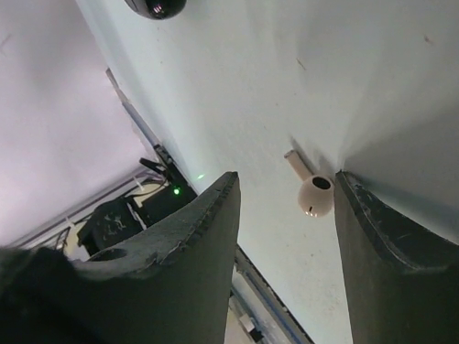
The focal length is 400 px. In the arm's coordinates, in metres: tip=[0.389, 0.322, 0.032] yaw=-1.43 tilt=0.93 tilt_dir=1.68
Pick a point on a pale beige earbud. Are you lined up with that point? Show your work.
Pale beige earbud: at (316, 189)
Spot straight below the gripper: (320, 156)
Error right in the image: about 0.007 m
Error up in the image: about -0.010 m
Image right, in the arm's axes = (cos(yaw), sin(yaw)) = (cos(-1.43), sin(-1.43)) = (0.140, -0.990)
Image up, in the arm's axes = (-sin(yaw), cos(yaw)) = (0.990, 0.140)
Move = error right * image right + error up * image up = 0.007 * (0.140, -0.990) + (-0.010) * (0.990, 0.140) = (-0.009, -0.008) m
Goal = tip + move = (0.389, 0.322) + (-0.009, -0.008) = (0.380, 0.314) m
Length of the move = sqrt((-0.009)^2 + (-0.008)^2) = 0.012 m
Lined up (within 0.02 m)? 0.012 < 0.02, so yes
